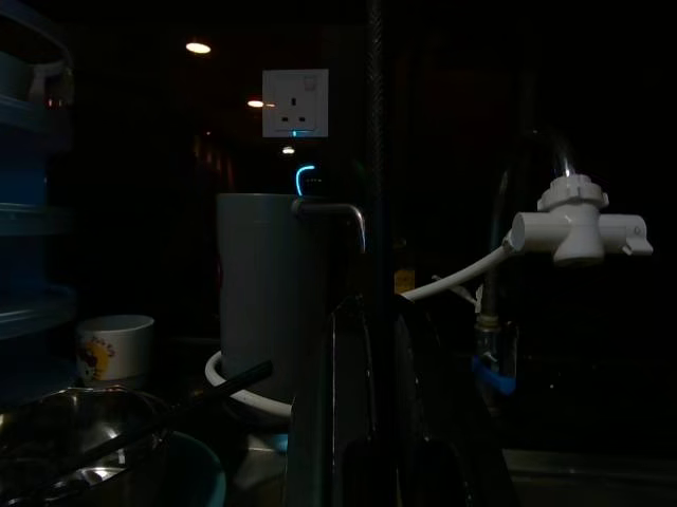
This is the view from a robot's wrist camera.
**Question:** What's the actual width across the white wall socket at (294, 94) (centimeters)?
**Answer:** Close to 7.6 centimeters.

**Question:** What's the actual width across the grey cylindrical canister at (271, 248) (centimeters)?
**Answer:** Close to 10.9 centimeters.

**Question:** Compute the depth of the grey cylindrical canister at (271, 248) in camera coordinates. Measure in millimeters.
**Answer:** Approximately 416 millimeters.

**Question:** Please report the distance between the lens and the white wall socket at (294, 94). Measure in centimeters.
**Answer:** Around 50.9 centimeters.

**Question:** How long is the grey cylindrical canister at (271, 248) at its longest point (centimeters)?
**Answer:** 20.3 centimeters or so.

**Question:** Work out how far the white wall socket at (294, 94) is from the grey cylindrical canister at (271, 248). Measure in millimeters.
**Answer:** I get 206 millimeters.

